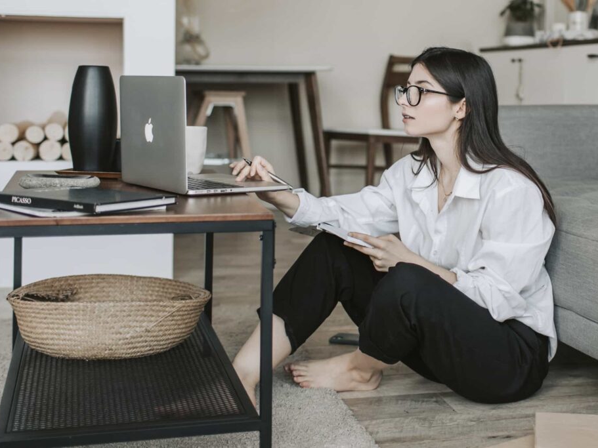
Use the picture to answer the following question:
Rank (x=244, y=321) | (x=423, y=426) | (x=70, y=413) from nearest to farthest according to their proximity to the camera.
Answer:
(x=70, y=413) → (x=423, y=426) → (x=244, y=321)

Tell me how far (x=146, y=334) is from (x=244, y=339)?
790 mm

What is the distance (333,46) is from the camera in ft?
16.7

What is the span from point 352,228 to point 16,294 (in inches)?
30.0

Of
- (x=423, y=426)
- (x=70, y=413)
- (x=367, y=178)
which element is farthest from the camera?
(x=367, y=178)

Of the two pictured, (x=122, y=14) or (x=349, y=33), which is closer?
(x=122, y=14)

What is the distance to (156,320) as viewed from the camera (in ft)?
4.88

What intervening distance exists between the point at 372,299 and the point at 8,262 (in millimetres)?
1688

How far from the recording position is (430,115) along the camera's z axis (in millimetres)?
1700

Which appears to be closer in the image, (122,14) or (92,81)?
(92,81)

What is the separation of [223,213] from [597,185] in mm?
1417

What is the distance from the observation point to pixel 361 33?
16.8 feet

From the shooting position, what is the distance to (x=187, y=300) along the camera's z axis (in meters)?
1.53

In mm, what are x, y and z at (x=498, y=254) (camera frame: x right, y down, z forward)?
(397, 61, 1611)

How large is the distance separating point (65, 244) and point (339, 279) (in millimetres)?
1404

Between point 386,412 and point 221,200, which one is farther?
point 386,412

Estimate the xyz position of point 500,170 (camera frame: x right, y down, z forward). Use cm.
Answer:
(42, -11, 167)

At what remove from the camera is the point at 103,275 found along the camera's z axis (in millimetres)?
1797

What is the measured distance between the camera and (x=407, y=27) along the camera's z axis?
17.1 ft

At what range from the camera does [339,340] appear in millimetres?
2266

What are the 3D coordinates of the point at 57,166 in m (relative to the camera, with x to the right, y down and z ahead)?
(-0.83, -0.20, 2.81)

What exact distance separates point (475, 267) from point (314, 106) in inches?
113

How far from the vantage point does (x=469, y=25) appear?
5.35 m
